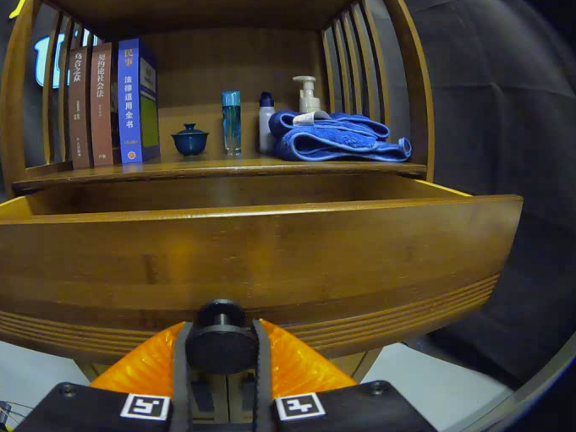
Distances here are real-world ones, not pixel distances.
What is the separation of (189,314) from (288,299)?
5.5 cm

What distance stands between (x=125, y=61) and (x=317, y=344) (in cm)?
51.4

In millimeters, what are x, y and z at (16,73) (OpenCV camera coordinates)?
(-315, -210, 165)

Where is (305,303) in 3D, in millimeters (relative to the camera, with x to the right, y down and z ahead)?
(12, 56, 149)

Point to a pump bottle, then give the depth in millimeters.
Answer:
(306, 95), 502 millimeters

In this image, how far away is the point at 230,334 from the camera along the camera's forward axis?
10.6 centimetres

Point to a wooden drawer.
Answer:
(220, 254)

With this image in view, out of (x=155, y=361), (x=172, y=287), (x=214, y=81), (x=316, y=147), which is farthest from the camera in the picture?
(x=214, y=81)

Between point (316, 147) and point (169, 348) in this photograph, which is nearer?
point (169, 348)

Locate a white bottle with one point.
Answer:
[264, 117]

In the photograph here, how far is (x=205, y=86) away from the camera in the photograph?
0.519m

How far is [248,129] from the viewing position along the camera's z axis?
0.564m

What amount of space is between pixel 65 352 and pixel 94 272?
8.8cm

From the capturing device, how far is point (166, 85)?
0.496 m

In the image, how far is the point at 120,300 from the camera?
123 mm

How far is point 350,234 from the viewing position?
144 mm

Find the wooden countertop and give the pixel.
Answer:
(220, 167)

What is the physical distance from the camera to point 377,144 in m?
0.338

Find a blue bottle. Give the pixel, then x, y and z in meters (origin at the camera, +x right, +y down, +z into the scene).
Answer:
[231, 122], at (-0.095, -0.194, 0.463)

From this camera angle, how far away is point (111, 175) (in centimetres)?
24.0

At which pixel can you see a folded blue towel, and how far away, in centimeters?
(334,138), 32.2 centimeters

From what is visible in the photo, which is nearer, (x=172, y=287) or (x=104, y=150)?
(x=172, y=287)

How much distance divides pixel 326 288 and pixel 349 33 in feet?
1.776
